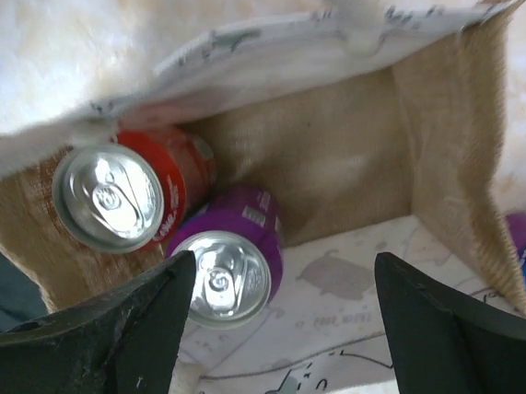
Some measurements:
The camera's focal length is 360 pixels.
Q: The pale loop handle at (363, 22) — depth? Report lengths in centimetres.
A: approx. 11.9 cm
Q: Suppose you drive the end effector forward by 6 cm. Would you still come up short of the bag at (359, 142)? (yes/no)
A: yes
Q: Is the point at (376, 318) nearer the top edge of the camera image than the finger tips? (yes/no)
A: no
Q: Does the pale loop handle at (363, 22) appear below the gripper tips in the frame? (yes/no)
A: no
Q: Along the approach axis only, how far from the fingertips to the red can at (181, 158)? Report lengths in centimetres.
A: approx. 6.7 cm
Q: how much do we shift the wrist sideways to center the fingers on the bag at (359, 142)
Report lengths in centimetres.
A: 5.5 cm right
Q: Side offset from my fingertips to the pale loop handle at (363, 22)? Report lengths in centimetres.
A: 2.7 cm right
